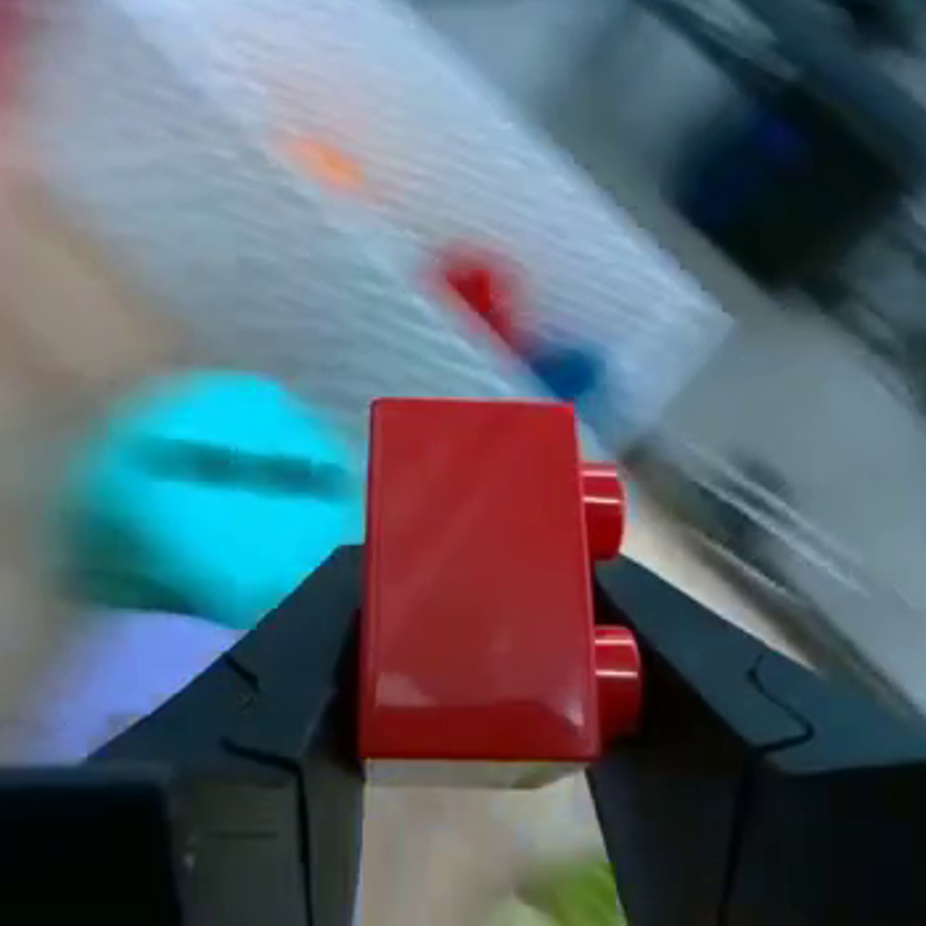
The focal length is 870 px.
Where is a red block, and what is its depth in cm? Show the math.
Position in the image: (474, 588)
Opposite edges: (367, 588), (594, 597)
Span in pixels = √((594 − 367)² + (597 − 588)²) = 227 px
True span ≈ 2.0 cm
Depth = focal length × true span / span in pixels = 870 × 2.0 / 227 = 7.7 cm
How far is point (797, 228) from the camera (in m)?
2.445
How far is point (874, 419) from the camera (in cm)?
246.7
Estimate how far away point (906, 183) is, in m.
2.259
